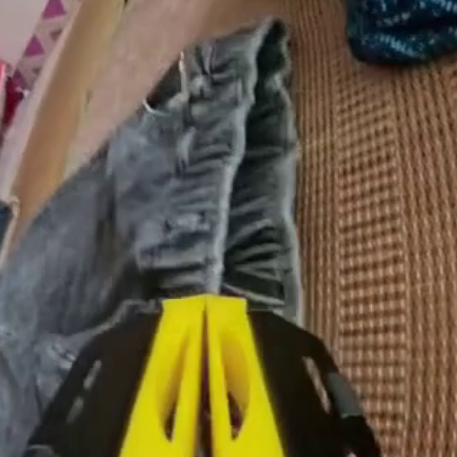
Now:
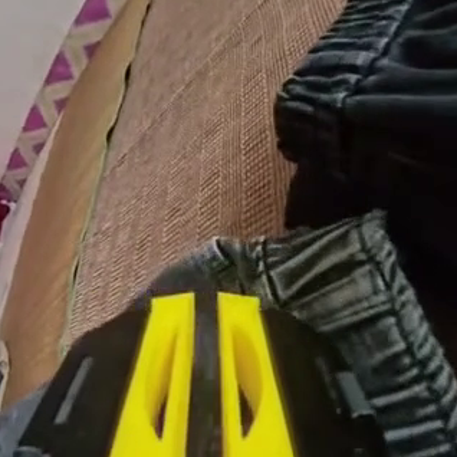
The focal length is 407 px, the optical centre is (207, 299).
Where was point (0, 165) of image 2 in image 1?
[17, 53]
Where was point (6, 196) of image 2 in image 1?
[21, 83]
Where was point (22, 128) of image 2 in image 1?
[41, 15]
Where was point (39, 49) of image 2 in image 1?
out of view
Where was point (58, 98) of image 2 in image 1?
out of view
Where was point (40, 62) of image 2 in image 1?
out of view
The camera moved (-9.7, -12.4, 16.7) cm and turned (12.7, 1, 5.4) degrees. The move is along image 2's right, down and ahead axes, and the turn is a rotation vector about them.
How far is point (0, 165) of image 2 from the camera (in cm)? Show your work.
Same point in image 1: (17, 53)
Lens distortion: too large to triangulate
Depth by eye: about 288.0 cm
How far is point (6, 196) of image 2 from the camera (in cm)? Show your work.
Same point in image 1: (21, 83)
Lens distortion: too large to triangulate
Depth by eye: about 315.7 cm
